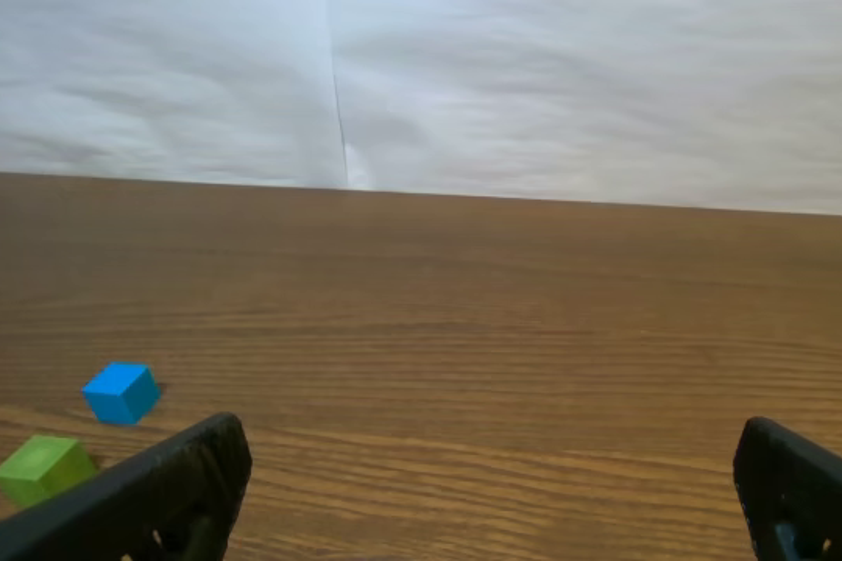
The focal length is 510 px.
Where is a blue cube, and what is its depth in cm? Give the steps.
Pixel: (120, 395)
Edges: (101, 371), (145, 415)
Size in pixels = sqrt((145 - 101)^2 + (415 - 371)^2) = 62 px
Actual size: about 3.9 cm
Distance = focal length * actual size / size in pixels = 510 * 3.9 / 62 = 32.1 cm
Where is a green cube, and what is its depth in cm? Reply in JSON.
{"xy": [42, 465], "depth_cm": 26.1}
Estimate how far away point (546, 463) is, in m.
0.303
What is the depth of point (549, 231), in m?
0.562
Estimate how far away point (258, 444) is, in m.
0.311
